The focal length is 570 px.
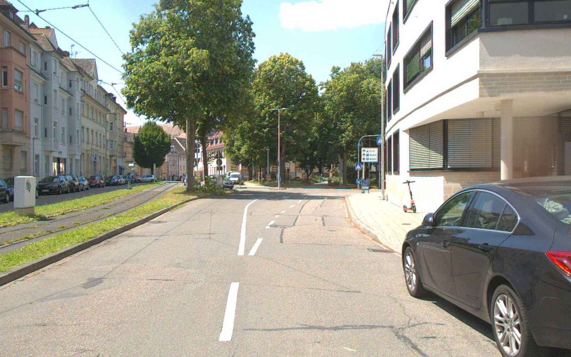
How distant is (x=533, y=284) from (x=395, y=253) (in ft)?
26.0

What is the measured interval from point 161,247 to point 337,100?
204 ft

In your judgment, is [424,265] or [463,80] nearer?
[424,265]

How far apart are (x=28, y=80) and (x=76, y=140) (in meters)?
17.5

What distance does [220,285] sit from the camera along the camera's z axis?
807 centimetres

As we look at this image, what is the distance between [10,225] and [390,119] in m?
21.2

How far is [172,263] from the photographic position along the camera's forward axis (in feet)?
34.0

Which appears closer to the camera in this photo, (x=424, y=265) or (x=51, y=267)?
(x=424, y=265)

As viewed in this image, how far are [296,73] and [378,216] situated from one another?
56.5 metres

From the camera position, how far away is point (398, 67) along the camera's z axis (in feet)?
89.4

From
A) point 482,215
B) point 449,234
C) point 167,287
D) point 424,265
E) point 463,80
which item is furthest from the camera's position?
point 463,80

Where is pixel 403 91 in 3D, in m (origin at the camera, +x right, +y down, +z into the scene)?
(5.46, -3.81, 26.30)

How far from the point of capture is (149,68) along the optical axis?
3876 cm

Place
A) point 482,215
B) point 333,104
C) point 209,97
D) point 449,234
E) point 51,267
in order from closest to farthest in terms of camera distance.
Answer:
point 482,215 < point 449,234 < point 51,267 < point 209,97 < point 333,104

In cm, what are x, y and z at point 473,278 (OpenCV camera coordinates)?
(185, 94, 558)

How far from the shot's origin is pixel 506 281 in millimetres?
5225

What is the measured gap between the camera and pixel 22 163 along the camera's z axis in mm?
50836

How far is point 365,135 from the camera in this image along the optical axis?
77.6 metres

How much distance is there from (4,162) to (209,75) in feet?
62.4

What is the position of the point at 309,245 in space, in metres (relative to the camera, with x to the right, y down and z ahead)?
(0.56, 1.48, 13.17)

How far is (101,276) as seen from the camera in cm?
909

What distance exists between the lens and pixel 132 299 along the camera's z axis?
7174 mm

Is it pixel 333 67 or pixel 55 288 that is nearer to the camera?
pixel 55 288
